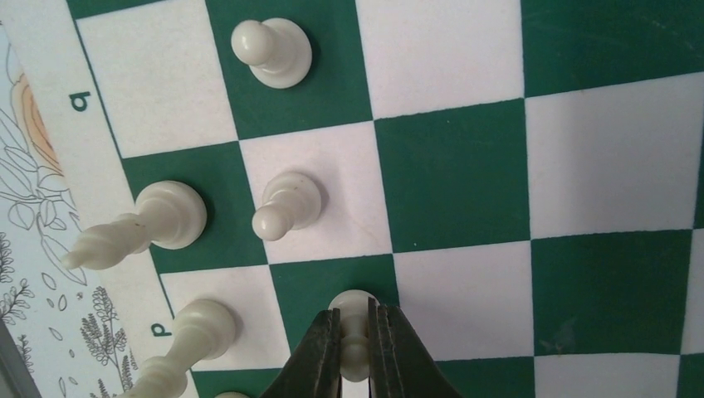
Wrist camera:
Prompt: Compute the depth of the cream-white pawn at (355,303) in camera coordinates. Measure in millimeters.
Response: The camera is 96 mm from the cream-white pawn at (355,303).

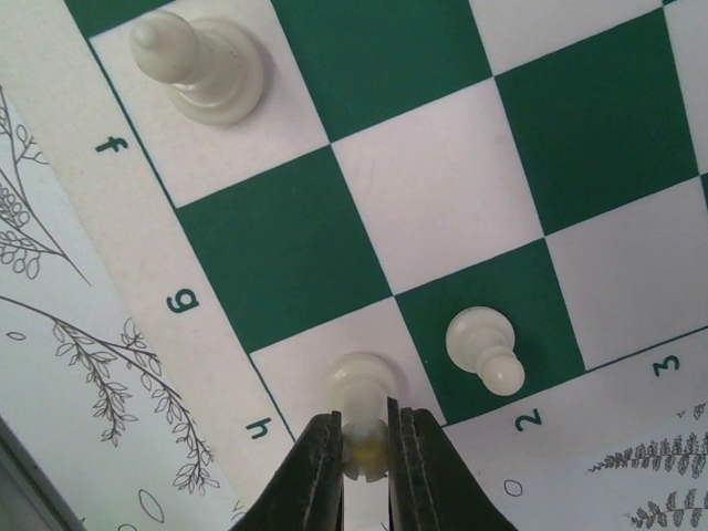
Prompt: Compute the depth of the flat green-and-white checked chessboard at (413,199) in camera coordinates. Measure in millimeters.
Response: The camera is 105 mm from the flat green-and-white checked chessboard at (413,199).

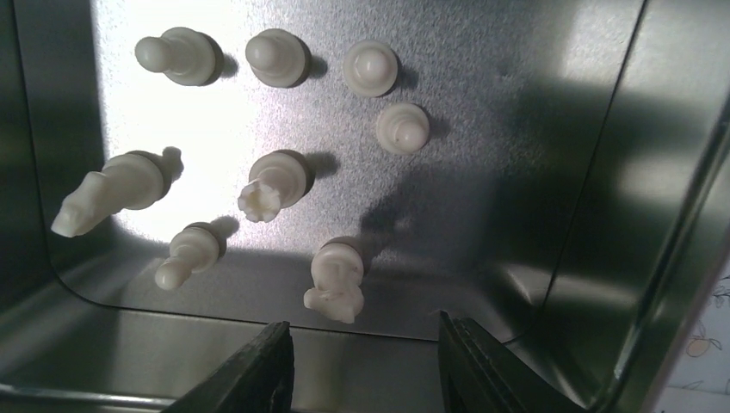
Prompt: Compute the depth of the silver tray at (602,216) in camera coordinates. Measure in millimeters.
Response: The camera is 115 mm from the silver tray at (602,216).

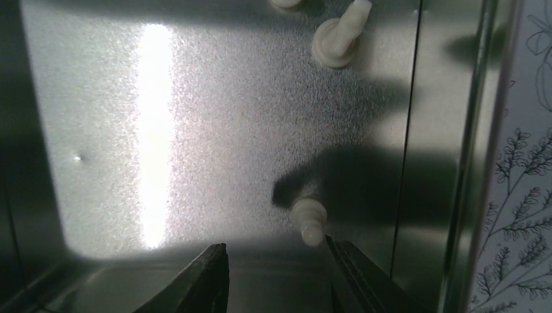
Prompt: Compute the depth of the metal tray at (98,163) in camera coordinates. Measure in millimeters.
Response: The camera is 126 mm from the metal tray at (98,163).

